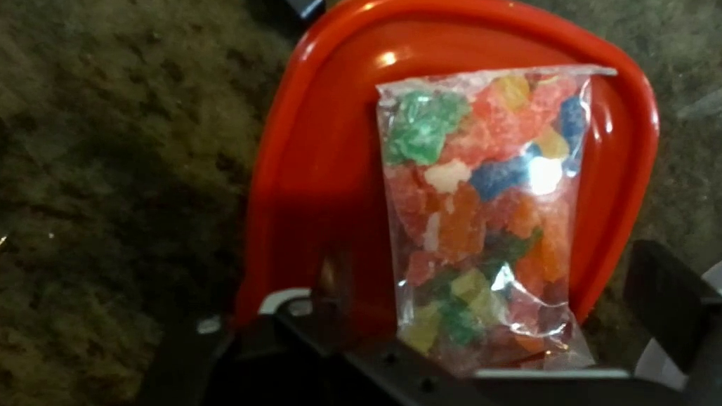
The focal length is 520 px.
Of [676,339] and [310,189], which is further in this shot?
[310,189]

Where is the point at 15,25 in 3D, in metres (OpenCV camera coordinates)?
(-0.111, -0.057, 0.173)

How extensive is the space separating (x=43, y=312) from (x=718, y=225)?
0.30 metres

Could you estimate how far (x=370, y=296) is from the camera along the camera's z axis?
21.2cm

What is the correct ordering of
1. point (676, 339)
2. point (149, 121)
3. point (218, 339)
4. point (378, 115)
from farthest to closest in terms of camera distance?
point (149, 121) → point (378, 115) → point (676, 339) → point (218, 339)

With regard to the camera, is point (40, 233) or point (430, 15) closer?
point (430, 15)

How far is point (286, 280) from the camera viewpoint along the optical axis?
20.0cm

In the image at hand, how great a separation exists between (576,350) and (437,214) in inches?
3.76

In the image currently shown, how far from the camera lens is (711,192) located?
22.8 cm

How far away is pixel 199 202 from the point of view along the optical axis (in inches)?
7.90

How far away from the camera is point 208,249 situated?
0.21 meters

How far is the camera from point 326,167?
7.41 inches

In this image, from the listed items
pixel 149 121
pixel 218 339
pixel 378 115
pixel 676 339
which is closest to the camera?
pixel 218 339

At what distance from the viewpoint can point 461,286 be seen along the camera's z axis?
18.8 centimetres

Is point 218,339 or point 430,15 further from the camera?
point 430,15

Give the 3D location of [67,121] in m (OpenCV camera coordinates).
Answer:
(-0.101, -0.028, 0.185)

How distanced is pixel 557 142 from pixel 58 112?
0.570ft

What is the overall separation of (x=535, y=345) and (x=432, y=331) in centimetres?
4.6

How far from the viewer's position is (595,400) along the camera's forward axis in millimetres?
87

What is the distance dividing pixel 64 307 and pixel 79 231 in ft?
0.11

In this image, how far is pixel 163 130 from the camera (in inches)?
7.47

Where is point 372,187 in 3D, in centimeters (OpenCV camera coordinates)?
(0.5, -0.6, 19.6)
